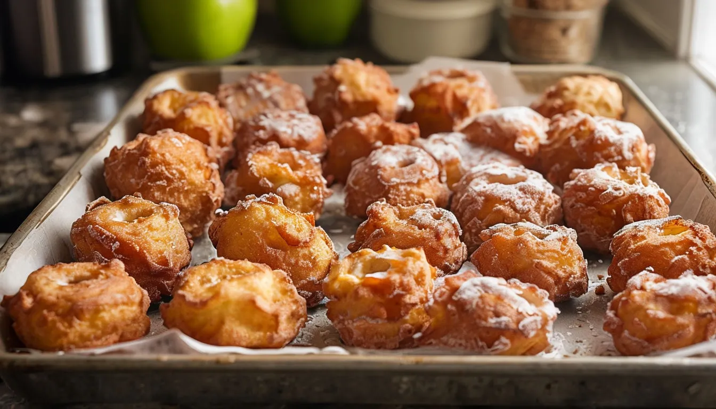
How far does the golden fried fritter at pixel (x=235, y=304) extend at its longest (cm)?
It's about 6.4 cm long.
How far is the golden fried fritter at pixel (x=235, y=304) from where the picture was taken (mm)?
About 523 mm.
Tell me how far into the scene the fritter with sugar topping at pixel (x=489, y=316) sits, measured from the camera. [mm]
Roughly 513 mm from the viewpoint.
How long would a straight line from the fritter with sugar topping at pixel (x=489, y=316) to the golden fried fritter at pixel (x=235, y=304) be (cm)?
11.2 cm or so.
